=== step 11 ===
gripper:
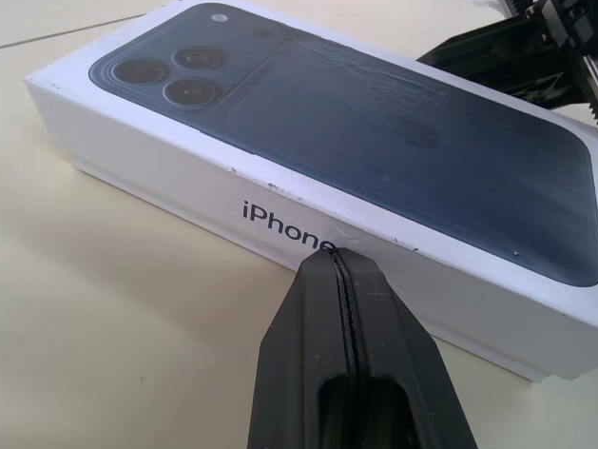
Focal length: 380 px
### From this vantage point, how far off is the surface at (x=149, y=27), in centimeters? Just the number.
13.2

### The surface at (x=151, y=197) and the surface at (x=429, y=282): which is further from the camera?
surface at (x=151, y=197)

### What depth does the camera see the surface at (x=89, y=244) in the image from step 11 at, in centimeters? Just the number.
12.0

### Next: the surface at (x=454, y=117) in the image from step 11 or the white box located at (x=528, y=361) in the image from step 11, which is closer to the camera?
white box located at (x=528, y=361) in the image from step 11

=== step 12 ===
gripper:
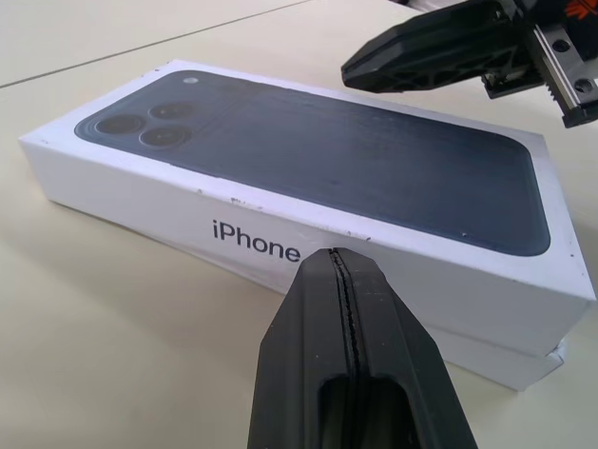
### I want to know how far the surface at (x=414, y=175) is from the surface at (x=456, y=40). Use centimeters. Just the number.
7.5

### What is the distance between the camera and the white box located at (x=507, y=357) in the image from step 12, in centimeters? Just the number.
10.9

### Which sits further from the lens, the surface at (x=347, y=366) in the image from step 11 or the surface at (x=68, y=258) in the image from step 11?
surface at (x=68, y=258) in the image from step 11

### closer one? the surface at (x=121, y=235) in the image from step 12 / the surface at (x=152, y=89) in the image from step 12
surface at (x=121, y=235) in the image from step 12

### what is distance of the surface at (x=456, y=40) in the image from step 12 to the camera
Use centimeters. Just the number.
15.6

